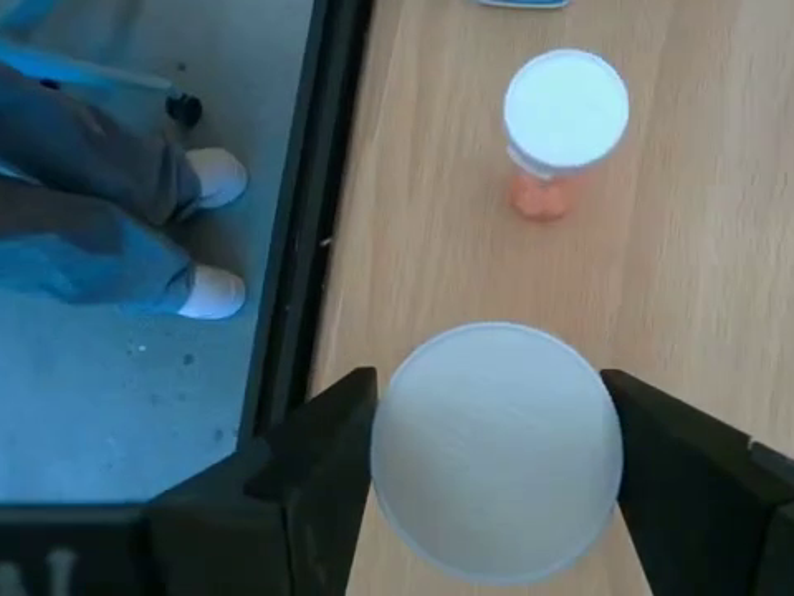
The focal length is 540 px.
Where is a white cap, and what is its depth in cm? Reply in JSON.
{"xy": [566, 110], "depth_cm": 11.2}
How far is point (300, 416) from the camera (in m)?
0.079
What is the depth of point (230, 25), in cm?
110.8
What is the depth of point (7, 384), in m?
1.131
